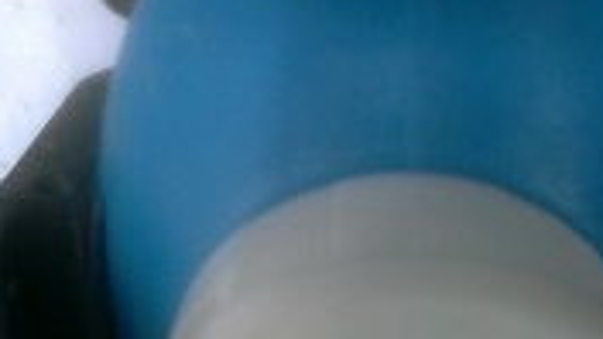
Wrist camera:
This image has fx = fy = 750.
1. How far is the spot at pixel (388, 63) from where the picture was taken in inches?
about 2.6 inches
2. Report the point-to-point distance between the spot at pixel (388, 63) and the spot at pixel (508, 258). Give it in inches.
about 0.8 inches
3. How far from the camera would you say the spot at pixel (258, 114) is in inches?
about 2.7 inches
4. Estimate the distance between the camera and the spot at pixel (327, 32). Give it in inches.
about 2.7 inches
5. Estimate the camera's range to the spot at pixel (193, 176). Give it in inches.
about 2.8 inches
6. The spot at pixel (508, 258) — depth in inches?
about 2.2 inches
